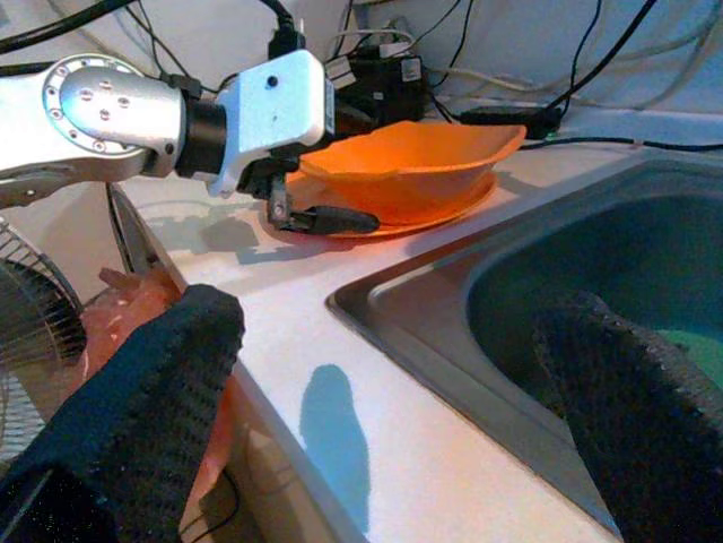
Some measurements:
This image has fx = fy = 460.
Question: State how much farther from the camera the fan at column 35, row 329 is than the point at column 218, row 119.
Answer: Around 21.1 cm

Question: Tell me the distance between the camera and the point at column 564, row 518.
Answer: Around 15.8 cm

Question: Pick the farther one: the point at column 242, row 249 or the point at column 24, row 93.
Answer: The point at column 242, row 249

